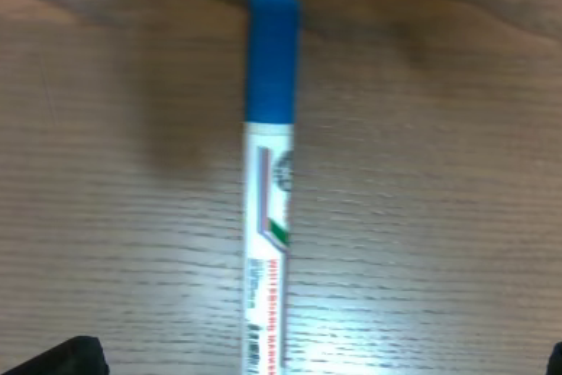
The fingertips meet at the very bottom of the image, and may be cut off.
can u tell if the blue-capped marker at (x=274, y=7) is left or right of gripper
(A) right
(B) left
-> (B)
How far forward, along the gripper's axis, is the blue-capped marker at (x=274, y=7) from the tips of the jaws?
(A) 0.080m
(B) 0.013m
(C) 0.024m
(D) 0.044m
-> (A)
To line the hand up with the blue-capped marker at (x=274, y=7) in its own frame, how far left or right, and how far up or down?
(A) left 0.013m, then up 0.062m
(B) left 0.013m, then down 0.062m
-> (A)
